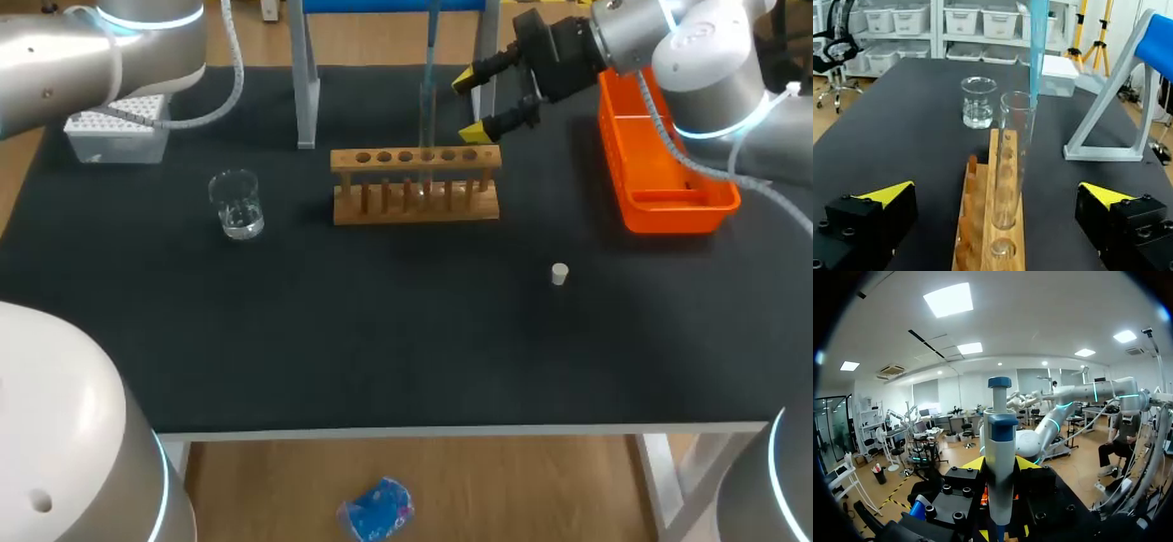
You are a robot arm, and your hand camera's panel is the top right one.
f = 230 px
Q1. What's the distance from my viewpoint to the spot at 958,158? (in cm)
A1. 37.2 cm

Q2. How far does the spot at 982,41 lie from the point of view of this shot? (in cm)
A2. 178.5 cm

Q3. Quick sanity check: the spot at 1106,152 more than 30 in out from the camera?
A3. no

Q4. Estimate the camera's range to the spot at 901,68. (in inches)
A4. 25.2 in

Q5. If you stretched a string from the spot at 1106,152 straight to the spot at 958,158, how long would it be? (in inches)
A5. 10.4 in

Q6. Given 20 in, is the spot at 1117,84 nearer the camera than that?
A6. yes

